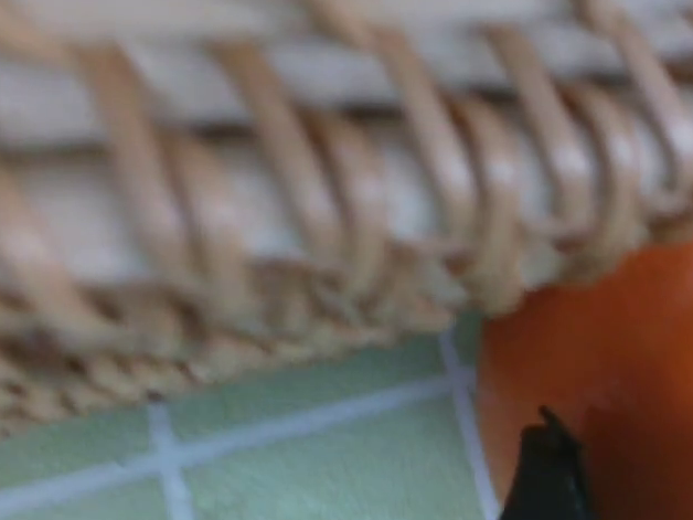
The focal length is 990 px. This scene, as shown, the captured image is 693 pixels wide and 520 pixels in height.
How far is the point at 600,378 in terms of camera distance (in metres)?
0.105

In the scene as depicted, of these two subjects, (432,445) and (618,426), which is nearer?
(618,426)

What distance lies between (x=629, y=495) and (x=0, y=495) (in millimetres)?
100

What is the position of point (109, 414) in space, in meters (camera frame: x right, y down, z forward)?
(-0.036, 0.024, 0.162)

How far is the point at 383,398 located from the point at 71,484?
5.0cm

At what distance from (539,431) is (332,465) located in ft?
0.213

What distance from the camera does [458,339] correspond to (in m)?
0.175

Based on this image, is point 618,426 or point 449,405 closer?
point 618,426

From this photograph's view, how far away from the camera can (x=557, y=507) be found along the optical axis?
0.308 feet

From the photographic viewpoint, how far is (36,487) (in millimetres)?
158

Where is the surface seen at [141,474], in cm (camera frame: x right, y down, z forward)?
(-3.1, 3.3, 16.2)

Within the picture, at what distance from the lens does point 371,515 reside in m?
0.168

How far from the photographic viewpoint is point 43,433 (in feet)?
0.524

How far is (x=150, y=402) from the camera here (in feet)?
0.535

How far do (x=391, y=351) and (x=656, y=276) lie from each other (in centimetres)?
7.8

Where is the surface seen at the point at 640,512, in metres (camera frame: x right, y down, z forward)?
(0.028, 0.024, 0.093)

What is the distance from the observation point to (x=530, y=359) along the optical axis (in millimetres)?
114

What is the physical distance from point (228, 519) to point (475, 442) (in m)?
0.043

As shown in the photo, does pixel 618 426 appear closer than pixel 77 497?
Yes

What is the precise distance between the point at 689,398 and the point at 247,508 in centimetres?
8.7

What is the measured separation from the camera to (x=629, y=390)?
0.335 feet
